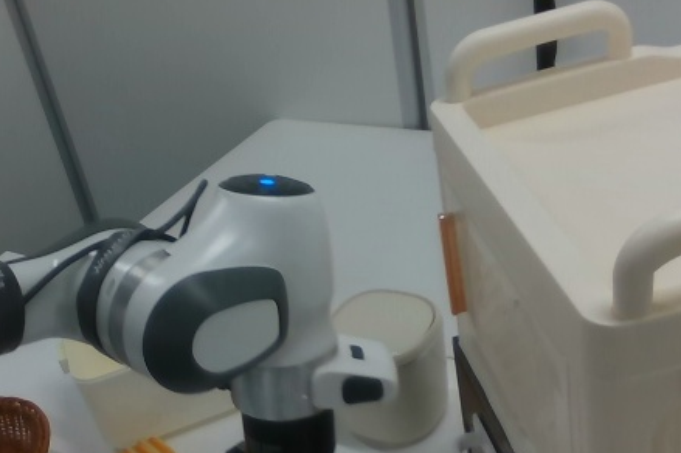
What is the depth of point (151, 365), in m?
0.621
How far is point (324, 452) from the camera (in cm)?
74.4
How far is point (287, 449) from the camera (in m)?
0.729
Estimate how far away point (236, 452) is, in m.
0.819
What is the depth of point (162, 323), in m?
0.609
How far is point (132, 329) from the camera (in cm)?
62.0
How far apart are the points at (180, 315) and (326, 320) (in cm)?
14.3
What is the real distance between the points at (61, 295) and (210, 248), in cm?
12.5
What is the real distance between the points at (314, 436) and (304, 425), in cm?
1.5
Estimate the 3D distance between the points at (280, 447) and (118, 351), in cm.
16.1
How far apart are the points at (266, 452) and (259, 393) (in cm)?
5.8
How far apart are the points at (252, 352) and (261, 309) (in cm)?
3.1
